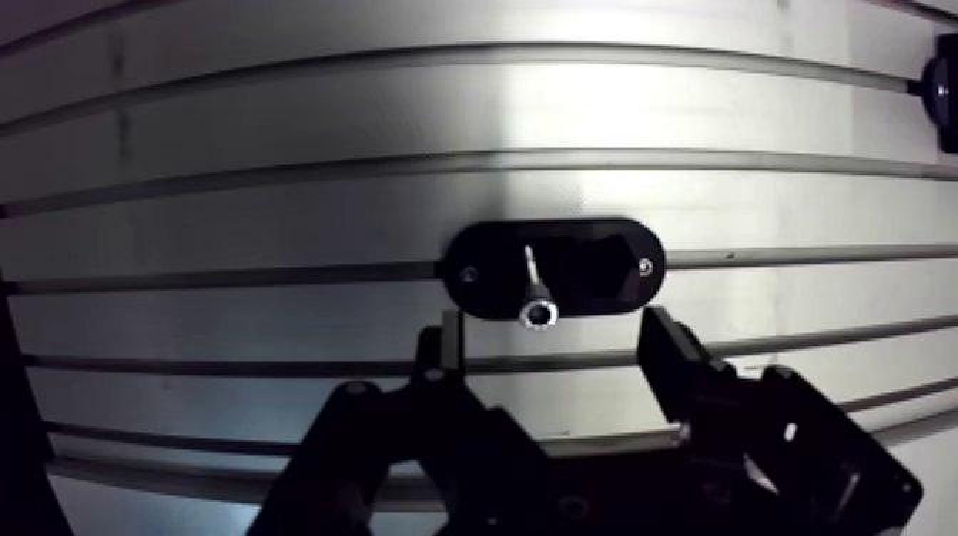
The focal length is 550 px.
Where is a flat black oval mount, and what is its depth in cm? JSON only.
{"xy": [599, 271], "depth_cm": 23.4}
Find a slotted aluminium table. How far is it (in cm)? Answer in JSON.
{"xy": [285, 127], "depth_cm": 24.1}
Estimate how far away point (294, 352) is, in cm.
26.9
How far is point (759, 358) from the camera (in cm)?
26.8
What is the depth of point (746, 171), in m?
0.243
